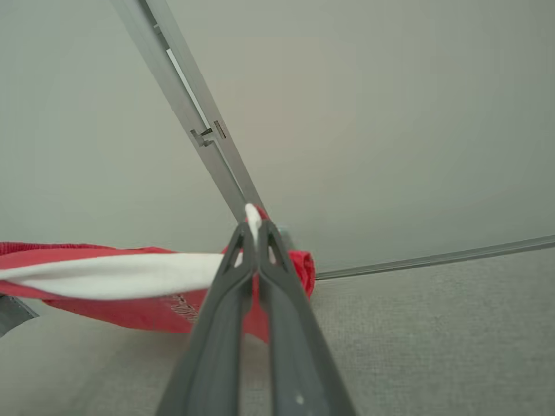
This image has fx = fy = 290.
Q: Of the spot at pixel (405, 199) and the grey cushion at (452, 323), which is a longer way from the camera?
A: spot at pixel (405, 199)
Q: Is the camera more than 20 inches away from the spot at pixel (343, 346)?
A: No
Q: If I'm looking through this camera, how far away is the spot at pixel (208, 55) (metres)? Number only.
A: 0.440
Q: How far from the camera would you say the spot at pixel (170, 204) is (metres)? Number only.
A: 0.611
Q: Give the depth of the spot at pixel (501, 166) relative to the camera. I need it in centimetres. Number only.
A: 50.9
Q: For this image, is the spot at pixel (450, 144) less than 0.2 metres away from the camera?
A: No
